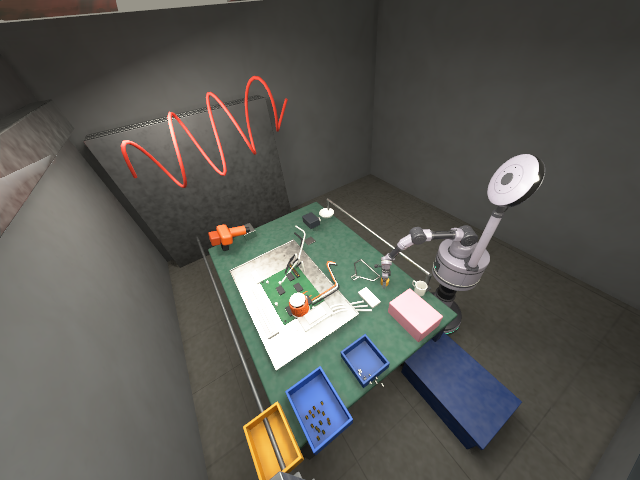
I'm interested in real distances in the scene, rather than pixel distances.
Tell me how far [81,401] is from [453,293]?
2462 millimetres

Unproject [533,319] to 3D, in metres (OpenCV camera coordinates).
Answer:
(2.189, 0.815, 2.412)

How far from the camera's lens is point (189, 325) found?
2763mm

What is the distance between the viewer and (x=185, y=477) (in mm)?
1537

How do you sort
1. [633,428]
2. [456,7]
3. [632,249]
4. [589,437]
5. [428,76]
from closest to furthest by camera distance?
[633,428] < [589,437] < [632,249] < [456,7] < [428,76]

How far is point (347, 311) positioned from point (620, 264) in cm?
283.9

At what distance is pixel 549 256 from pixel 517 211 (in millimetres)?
643

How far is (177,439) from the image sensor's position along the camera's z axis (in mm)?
1655

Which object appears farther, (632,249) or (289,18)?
(289,18)

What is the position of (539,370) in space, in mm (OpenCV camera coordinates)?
(1940, 1154, 2079)

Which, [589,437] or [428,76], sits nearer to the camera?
[589,437]

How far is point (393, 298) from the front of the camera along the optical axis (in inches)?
76.40

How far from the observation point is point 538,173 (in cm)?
108.6

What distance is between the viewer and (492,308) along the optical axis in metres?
2.542

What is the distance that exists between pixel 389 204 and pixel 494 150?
1.625m

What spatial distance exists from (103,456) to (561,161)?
408.1 cm

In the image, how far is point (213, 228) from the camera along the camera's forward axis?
11.275 ft

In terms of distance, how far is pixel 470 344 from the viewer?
2.296m

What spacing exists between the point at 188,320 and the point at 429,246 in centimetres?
326.5

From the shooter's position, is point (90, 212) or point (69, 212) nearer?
point (69, 212)

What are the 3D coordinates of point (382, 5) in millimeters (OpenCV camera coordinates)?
(860, -3227, 3237)

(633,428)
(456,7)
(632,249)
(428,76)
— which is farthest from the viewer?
(428,76)

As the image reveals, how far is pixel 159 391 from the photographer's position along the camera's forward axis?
173.1 cm
